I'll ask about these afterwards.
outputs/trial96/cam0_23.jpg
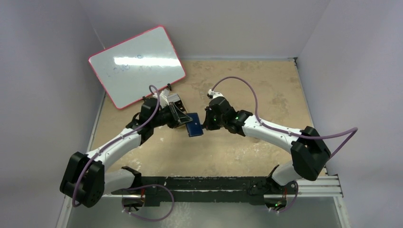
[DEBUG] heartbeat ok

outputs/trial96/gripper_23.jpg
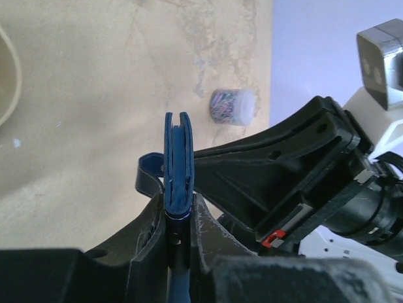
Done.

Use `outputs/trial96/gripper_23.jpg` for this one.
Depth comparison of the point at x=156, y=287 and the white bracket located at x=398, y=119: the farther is the white bracket located at x=398, y=119.
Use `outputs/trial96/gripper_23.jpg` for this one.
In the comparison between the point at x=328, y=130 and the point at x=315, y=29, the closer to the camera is the point at x=328, y=130.
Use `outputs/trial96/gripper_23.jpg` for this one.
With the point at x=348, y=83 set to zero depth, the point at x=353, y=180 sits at -48.6 cm.
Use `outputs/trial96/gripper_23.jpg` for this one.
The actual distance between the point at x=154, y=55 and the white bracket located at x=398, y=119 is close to 25.5 cm.
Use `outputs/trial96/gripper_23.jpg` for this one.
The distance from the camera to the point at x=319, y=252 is 46.6 cm.
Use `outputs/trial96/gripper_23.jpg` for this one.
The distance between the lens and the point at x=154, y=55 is 32.8 cm.
